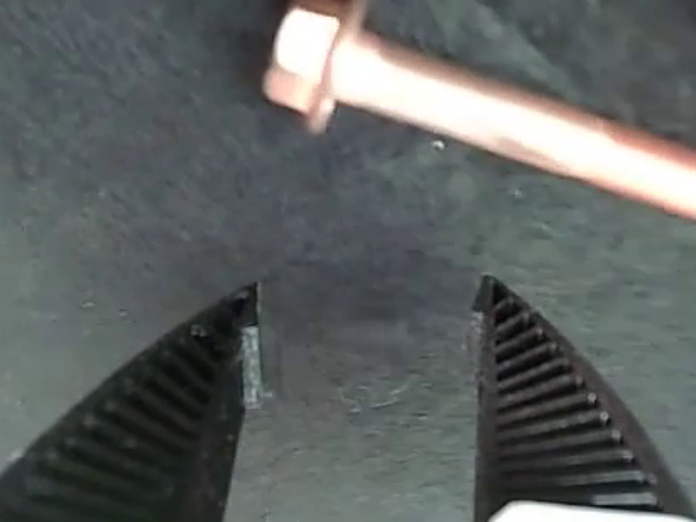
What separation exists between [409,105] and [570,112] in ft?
0.073

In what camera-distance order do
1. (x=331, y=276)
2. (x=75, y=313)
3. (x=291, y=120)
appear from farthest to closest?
(x=75, y=313) → (x=331, y=276) → (x=291, y=120)

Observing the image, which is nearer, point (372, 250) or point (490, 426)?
point (490, 426)

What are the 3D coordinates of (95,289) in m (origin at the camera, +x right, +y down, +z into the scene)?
(-0.055, 0.006, 0.168)

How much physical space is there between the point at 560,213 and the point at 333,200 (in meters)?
0.038

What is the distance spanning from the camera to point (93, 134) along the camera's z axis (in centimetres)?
13.6

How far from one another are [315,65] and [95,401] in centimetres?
5.2

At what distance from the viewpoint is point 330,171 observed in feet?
0.418

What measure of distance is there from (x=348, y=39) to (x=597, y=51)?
0.033m

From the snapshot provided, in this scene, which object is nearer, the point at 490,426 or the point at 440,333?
the point at 490,426

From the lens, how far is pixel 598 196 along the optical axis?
0.382 ft

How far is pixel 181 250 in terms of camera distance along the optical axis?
0.497 ft

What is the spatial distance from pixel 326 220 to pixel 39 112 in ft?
0.180

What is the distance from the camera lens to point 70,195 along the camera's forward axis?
14.8 centimetres

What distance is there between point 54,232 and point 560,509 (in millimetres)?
116

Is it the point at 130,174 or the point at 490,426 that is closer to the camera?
the point at 490,426

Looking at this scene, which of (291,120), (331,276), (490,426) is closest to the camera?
(490,426)

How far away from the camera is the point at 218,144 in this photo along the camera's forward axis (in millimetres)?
130

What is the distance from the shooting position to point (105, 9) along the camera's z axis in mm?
117

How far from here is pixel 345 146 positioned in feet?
0.403

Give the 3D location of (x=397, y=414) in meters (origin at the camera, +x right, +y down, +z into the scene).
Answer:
(0.011, 0.033, 0.169)

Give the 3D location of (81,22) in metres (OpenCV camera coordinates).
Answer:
(-0.042, -0.038, 0.120)

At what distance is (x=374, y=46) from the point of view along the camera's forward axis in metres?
0.100
